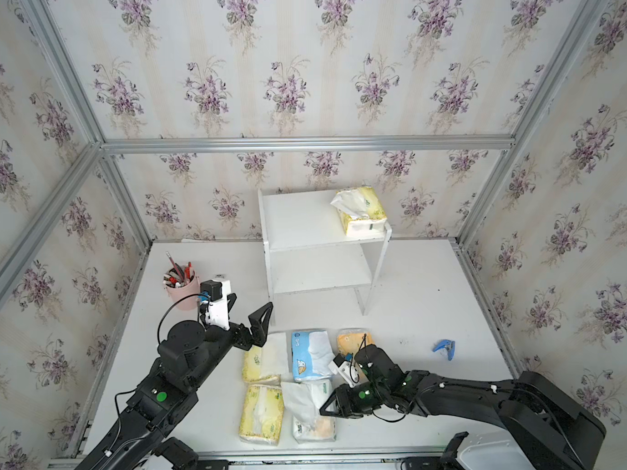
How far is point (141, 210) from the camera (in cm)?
115.4
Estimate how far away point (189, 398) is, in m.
0.521
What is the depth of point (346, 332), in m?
0.952
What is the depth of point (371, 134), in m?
0.972
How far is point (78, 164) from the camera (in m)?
0.858
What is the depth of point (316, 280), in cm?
90.1
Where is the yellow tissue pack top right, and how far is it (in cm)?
(361, 211), 76.9 cm
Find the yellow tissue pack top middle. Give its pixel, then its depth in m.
(262, 414), 0.790 m
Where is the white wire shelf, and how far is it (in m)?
(308, 250), 0.762 m
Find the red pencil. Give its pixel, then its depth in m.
(179, 270), 0.996 m
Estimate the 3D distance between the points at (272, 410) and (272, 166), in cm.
71.0
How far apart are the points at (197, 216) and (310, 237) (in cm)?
57.0
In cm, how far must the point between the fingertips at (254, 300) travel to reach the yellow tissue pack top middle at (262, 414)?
29.4
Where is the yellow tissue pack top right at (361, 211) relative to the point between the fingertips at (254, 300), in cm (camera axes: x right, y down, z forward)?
23.8, -20.0, 7.5
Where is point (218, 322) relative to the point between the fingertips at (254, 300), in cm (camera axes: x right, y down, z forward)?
-5.6, 3.2, -8.4
